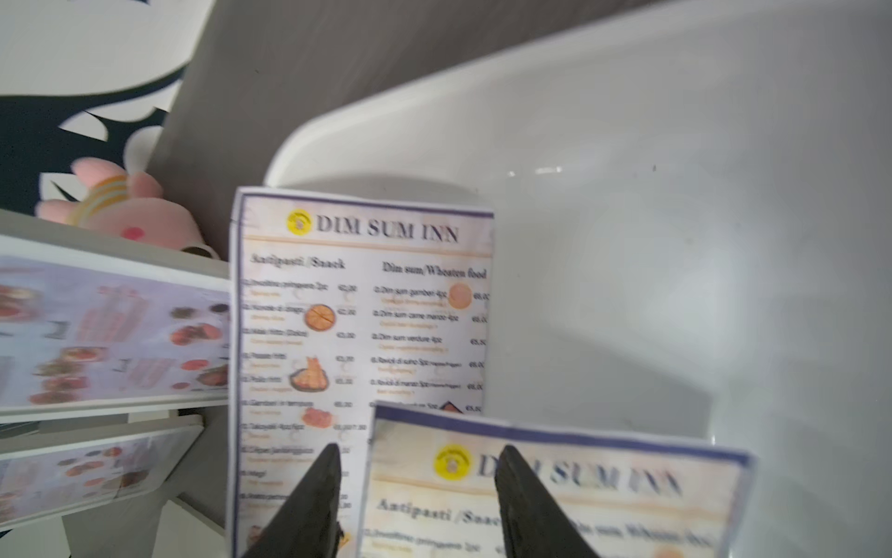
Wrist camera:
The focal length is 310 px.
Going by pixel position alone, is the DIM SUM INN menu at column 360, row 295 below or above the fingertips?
Above.
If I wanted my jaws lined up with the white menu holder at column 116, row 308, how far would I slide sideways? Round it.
6 inches left.
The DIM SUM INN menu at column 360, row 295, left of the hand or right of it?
Left.
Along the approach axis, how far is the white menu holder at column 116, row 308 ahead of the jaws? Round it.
3 inches.
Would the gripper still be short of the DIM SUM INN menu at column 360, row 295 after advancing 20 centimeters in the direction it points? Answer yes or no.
No.
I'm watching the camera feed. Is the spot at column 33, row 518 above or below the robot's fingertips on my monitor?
Below.
